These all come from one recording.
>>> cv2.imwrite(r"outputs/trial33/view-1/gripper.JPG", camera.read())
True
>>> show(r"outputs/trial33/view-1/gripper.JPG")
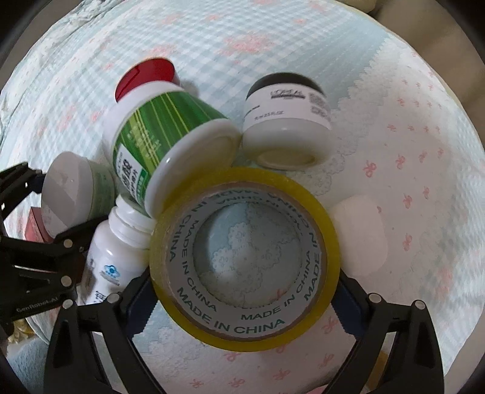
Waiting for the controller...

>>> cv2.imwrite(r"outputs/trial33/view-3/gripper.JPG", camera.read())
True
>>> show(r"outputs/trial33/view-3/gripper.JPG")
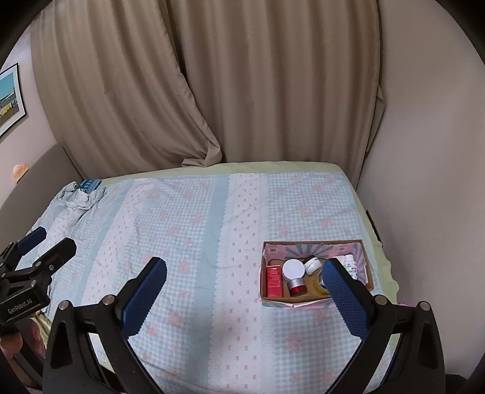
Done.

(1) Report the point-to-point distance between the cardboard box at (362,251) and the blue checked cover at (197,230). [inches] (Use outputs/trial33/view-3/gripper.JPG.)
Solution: The estimated distance from the blue checked cover at (197,230) to the cardboard box at (362,251) is 23.8 inches.
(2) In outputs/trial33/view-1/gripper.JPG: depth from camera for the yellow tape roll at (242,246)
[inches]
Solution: Seen from the camera, the yellow tape roll at (242,246) lies at a depth of 5.5 inches.
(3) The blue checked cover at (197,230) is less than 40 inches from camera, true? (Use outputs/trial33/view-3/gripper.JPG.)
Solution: yep
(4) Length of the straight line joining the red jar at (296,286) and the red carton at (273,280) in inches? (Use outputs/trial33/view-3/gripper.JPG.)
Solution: The red carton at (273,280) lies at a distance from the red jar at (296,286) of about 2.8 inches.
